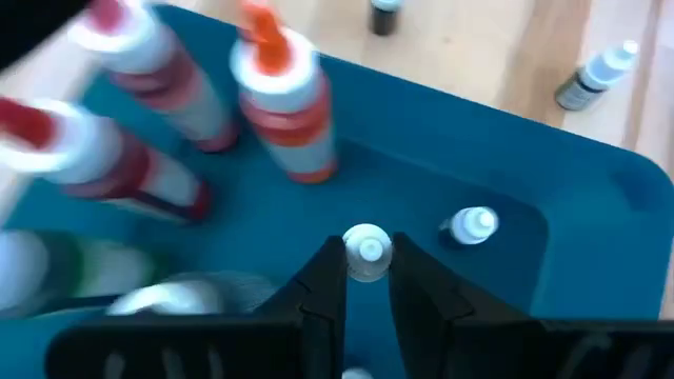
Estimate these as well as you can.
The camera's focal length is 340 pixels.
Q: If the camera photo were rotated 360 degrees, which side of the white-topped bottle near (607,67) would the white cap near (24,253) appear on: right or left?
A: left
Q: Scrolling through this picture from its lower end, which of the white cap near (24,253) or the white-topped bottle near (607,67) do you come across first?
A: the white cap
Q: In a depth map from this camera where larger values mean farther, would the white-topped bottle near (607,67) have a larger value than the white cap near (24,253)?
A: yes
Q: Supposing the image were spun a quarter turn twice, would the white cap near (24,253) lie to the left or right of the white-topped bottle near (607,67)?
A: right
Q: If the gripper always grabs whichever remaining object is closest to the camera, would it grab the white-topped bottle near (607,67) earlier than the white cap near (24,253)?
A: no
